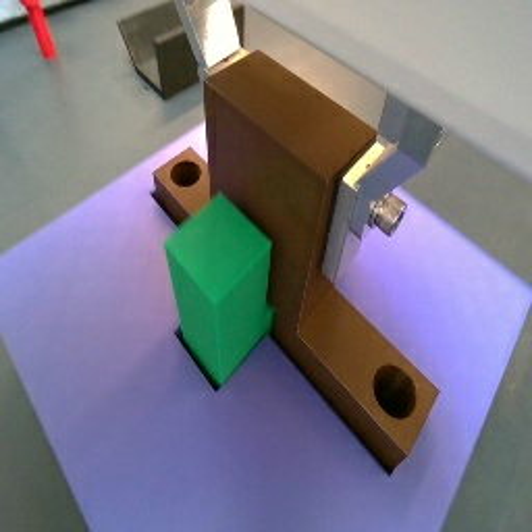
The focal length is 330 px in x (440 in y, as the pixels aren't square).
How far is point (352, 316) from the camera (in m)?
0.174
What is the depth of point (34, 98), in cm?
35.1
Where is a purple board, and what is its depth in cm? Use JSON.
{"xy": [140, 437], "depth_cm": 14.3}
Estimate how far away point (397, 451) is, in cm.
14.4
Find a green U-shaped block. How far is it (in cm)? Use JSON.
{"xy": [219, 260], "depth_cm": 12.2}
